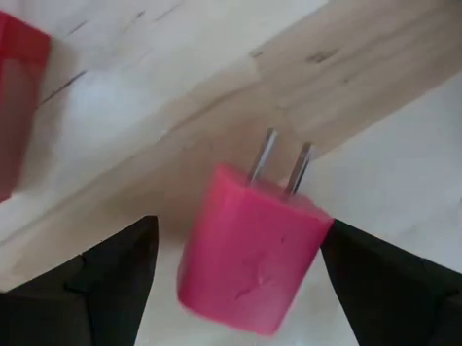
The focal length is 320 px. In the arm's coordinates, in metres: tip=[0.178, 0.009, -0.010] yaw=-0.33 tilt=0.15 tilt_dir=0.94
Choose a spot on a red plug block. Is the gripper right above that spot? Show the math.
Red plug block: pixel (251, 247)
Spot straight below the gripper: (242, 230)
Error right in the image ≈ -0.001 m
Error up in the image ≈ 0.005 m, after correcting for the viewing angle (in raw pixels, the point is below the landing spot)
Image right, in the arm's axes = (cos(yaw), sin(yaw)) = (cos(-0.33), sin(-0.33)) = (0.946, -0.324)
Image up, in the arm's axes = (-sin(yaw), cos(yaw)) = (0.324, 0.946)
Move = error right × image right + error up × image up = -0.001 × (0.946, -0.324) + 0.005 × (0.324, 0.946) = (0.001, 0.005) m
New position = tip + move = (0.178, 0.009) + (0.001, 0.005) = (0.179, 0.014) m
Length of the move = √(0.001² + 0.005²) = 0.005 m
Lined up (within 0.02 m)? 0.005 < 0.02, so yes
